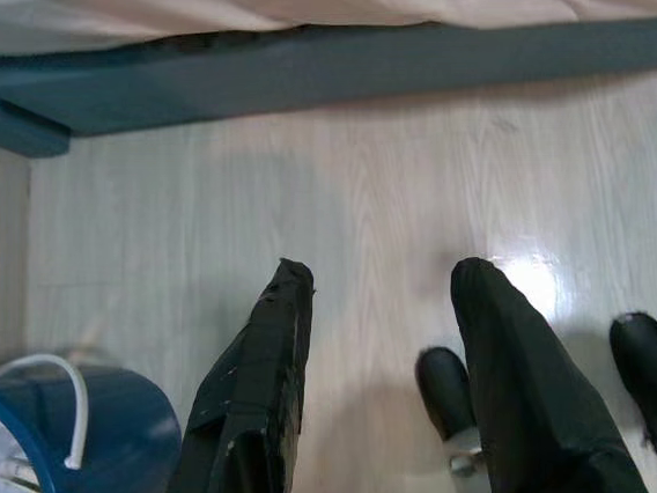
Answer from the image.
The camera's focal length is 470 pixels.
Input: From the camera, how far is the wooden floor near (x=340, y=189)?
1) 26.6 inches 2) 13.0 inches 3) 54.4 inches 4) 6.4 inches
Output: 1
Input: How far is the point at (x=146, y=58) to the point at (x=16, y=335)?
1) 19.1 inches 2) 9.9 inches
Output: 1
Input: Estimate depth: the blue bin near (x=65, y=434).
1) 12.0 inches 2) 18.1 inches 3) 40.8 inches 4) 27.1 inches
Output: 2
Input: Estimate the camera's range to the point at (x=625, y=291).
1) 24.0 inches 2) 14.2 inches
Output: 1
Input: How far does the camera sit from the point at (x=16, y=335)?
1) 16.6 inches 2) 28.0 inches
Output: 2
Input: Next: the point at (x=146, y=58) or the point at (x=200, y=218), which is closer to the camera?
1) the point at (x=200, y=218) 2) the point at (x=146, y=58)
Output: 2
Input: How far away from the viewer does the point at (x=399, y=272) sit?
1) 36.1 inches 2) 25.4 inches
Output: 2
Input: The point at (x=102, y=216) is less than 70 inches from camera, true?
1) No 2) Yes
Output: 2
